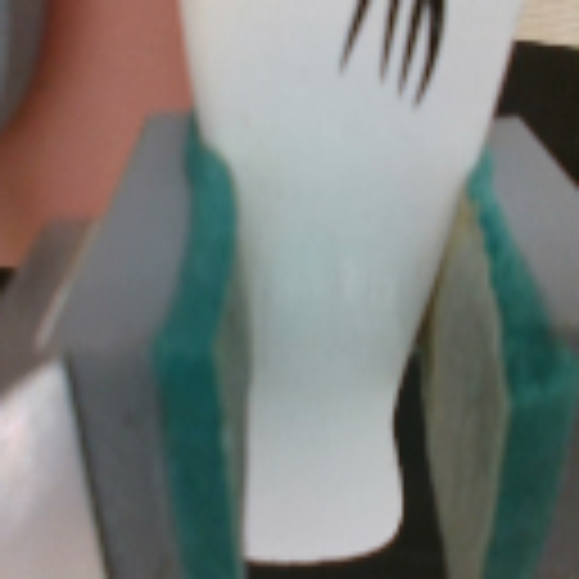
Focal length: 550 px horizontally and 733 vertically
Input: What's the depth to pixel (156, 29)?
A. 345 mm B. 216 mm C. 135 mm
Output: B.
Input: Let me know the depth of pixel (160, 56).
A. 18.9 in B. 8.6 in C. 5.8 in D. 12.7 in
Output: B.
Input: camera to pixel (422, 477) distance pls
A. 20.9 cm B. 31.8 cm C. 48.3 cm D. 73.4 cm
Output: B.
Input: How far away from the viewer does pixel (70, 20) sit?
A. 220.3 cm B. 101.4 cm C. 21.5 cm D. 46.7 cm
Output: C.
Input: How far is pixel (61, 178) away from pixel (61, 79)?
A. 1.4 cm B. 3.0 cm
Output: B.
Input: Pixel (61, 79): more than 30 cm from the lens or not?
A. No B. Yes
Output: A.
